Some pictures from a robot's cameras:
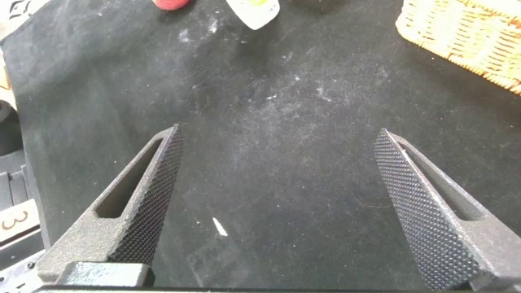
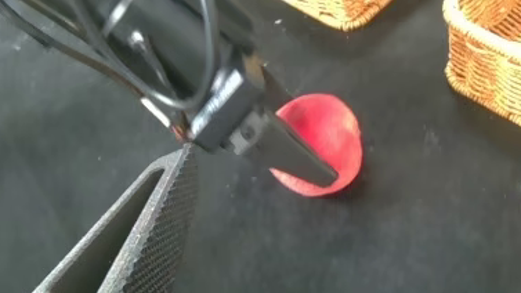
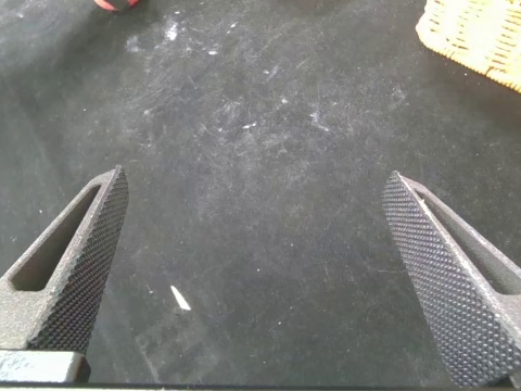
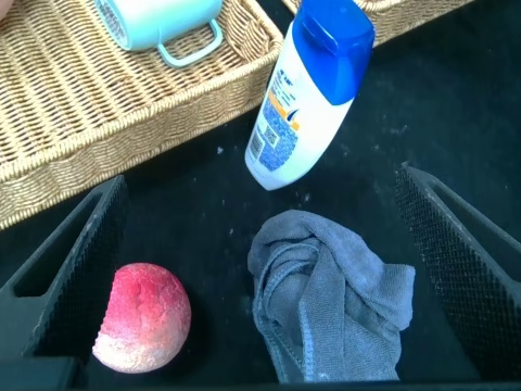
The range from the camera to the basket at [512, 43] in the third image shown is 23.1 cm.
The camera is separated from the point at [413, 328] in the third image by 21.2 cm.
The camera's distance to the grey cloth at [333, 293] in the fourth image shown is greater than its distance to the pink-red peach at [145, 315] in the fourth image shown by 3.5 cm.
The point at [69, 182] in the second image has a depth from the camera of 44.4 cm.
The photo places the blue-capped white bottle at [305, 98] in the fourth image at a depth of 21.0 cm.
